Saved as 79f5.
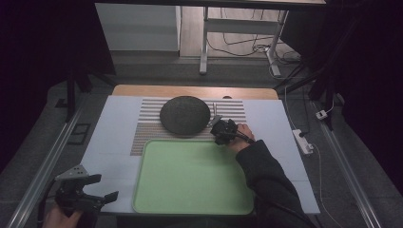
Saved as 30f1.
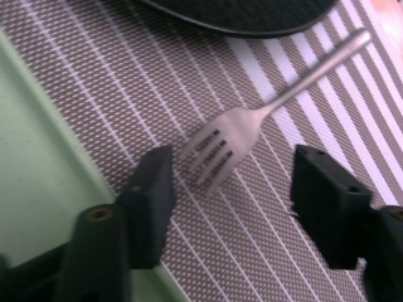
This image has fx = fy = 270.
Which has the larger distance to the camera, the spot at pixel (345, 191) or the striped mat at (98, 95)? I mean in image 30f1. The striped mat at (98, 95) sits farther back.
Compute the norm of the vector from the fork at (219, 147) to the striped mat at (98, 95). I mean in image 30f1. It's about 5.6 centimeters.
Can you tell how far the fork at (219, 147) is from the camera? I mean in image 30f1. Somewhere near 12.6 centimeters.
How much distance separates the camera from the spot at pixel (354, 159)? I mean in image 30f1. I'd say 16.5 centimeters.
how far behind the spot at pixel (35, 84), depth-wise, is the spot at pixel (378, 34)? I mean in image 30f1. Estimated 11.5 centimeters.
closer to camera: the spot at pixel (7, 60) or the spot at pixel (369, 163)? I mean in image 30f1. the spot at pixel (7, 60)
